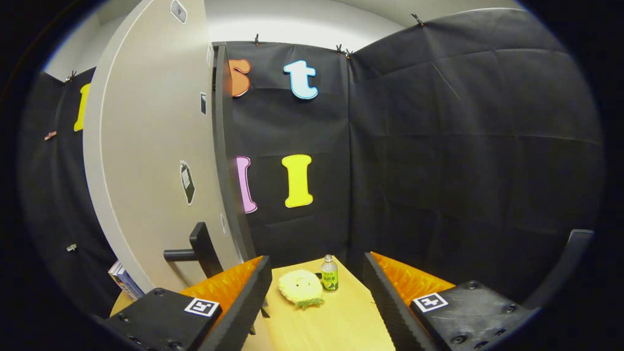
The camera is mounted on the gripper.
The spot at 244,115 further away than the small green-labelled bottle at 329,274? (yes/no)
=> yes
The spot at 347,285 or the spot at 252,70: which one is farther away from the camera?
=> the spot at 252,70
Which is nearer to us in this shot, the spot at 220,107 or the fluffy yellow slipper at 300,288?
=> the spot at 220,107
What's the camera depth reading for the spot at 417,162? [cm] Round it.
=> 82 cm
If you measured straight from the spot at 417,162 to the fluffy yellow slipper at 300,288 with a ruler, what would you get? [cm] Round it.
=> 78 cm
From the camera's point of view, which is nearer: the spot at 443,237 or the spot at 336,146?
=> the spot at 443,237
